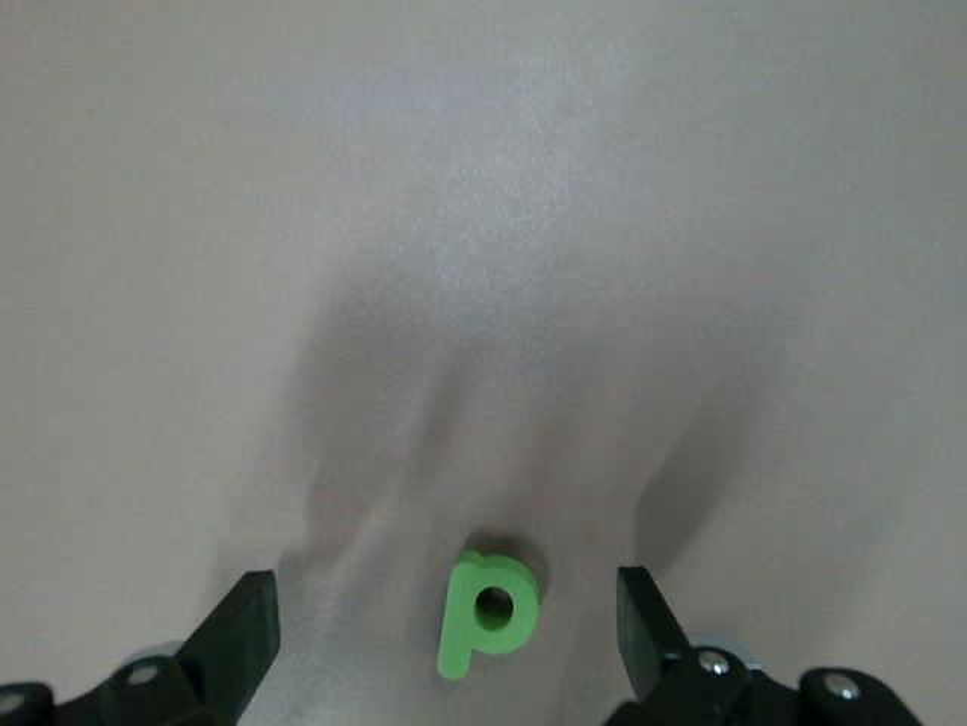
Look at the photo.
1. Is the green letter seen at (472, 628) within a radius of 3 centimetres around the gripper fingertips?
Yes
